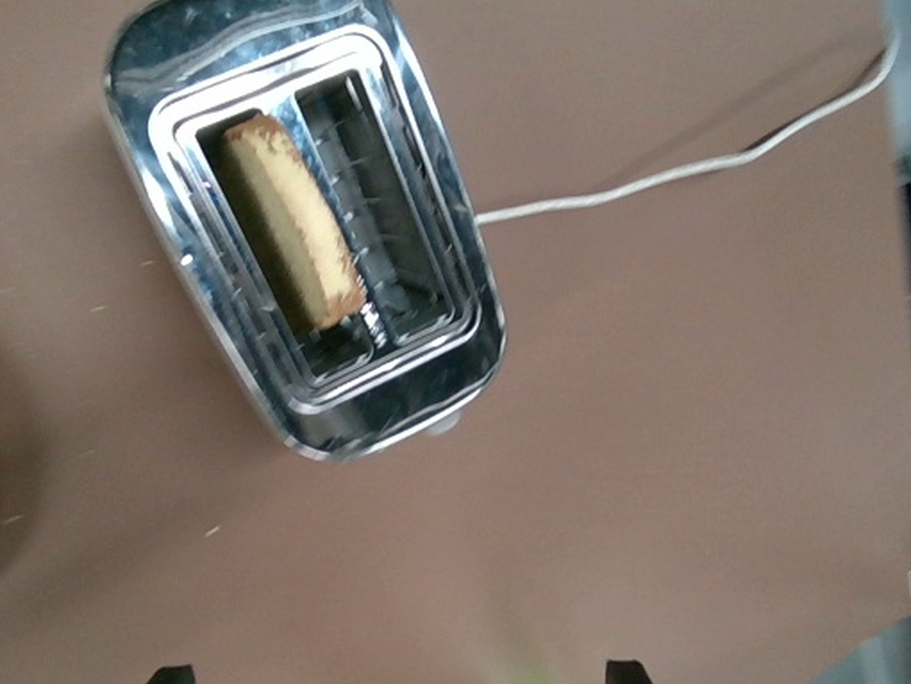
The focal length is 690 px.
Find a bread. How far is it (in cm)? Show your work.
Pixel: (288, 224)
Endpoints: (239, 125), (337, 322)
Size in the image = sqrt((337 - 239)**2 + (322 - 125)**2) = 220 px
Actual size ~ 10.0 cm
Distance from the camera = focal length * actual size / size in the image = 690 * 10.0 / 220 = 31.4 cm
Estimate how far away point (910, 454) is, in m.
0.825
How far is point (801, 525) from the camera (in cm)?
79.7
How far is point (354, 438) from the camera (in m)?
0.394
